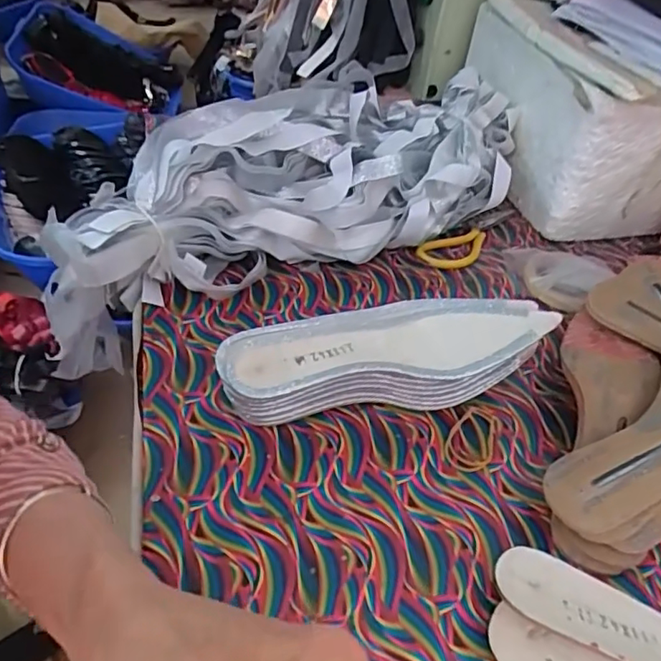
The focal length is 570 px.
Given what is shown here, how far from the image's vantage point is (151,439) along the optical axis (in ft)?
1.513

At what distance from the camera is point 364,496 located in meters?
0.447

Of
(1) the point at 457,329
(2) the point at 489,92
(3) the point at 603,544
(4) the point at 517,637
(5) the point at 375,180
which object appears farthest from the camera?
(2) the point at 489,92

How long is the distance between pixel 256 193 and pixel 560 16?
0.484 m

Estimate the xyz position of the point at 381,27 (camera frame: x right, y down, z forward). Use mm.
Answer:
(79, -483, 906)

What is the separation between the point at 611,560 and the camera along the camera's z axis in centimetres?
41.5

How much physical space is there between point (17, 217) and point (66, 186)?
0.142m

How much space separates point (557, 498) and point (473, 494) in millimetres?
64

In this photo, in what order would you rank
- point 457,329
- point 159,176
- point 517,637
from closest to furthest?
point 517,637 → point 457,329 → point 159,176

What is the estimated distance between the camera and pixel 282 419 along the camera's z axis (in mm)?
477

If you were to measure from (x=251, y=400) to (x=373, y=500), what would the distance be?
123 mm

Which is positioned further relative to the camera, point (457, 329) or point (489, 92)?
point (489, 92)

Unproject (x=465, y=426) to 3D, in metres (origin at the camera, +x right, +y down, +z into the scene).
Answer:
(0.119, 0.085, 0.505)

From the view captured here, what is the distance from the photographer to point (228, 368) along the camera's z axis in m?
0.444

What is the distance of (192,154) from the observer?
573 mm

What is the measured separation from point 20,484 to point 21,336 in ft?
3.098

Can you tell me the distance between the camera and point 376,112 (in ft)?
2.432

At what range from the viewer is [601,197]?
70.9 cm

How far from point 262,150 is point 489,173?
0.951ft

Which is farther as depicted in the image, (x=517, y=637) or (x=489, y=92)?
(x=489, y=92)

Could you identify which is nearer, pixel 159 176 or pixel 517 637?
pixel 517 637

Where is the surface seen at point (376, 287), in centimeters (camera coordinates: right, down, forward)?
(5.0, -4.8, 63.6)

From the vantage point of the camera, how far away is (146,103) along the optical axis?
2.435 meters
